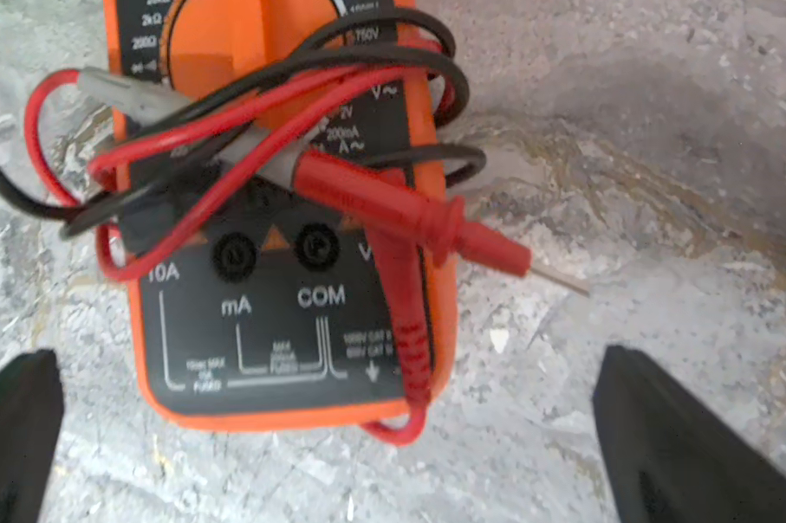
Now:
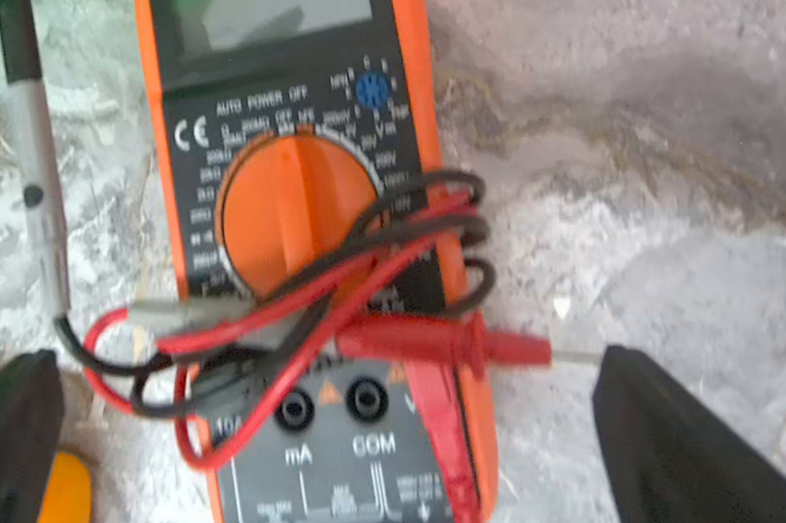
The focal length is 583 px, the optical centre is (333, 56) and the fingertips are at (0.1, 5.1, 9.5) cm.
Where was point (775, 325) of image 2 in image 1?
[725, 356]
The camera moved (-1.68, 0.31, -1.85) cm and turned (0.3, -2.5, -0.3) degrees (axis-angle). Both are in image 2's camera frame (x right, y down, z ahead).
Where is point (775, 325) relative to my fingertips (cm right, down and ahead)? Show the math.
Same point in image 1: (725, 356)
Lens distortion: small
Corrected for the turn = (725, 356) rotated by (-0.3, 2.5, 0.3) degrees = (763, 372)
Shift in y = 372 - 325 = 47 px
Pixels from centre = 372 - 56 = 316 px
Depth = (focal length * move down - pixels from centre * move ahead) / shift = (583 * 0.31 - 316 * (-1.85)) / 47 = (180.73 - (-584.6)) / 47 = 765.33 / 47 = 16.3 cm
Right of the camera: about 12.4 cm
Down from the camera: about 7.0 cm
From the fingertips = (right, down, depth) - fingertips = (12.4, 7.0, 16.3) - (0.1, 5.1, 9.5) = (12.3, 1.9, 6.8) cm
Would closing now pinch that exact spot? no
